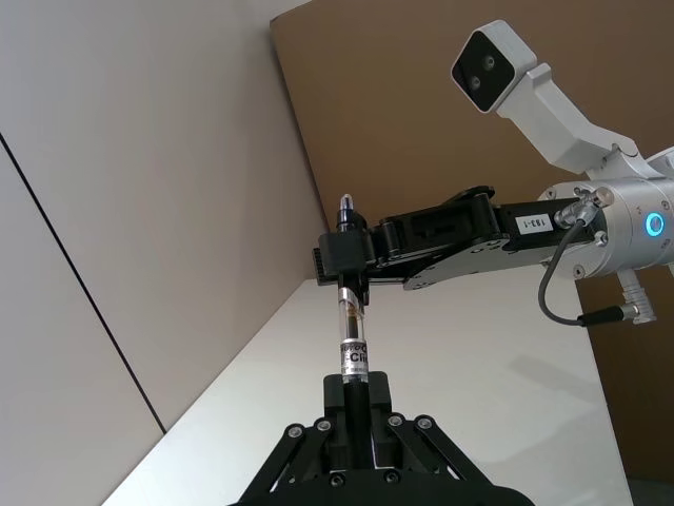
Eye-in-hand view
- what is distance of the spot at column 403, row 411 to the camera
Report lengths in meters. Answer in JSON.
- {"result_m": 0.459}
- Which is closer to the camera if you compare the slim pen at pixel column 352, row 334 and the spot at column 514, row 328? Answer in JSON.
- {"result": "slim pen at pixel column 352, row 334"}
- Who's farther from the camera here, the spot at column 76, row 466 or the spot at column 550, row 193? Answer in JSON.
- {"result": "spot at column 76, row 466"}
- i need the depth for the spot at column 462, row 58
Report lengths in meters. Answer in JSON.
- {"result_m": 0.290}
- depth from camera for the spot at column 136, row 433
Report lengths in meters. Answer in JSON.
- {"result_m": 0.498}
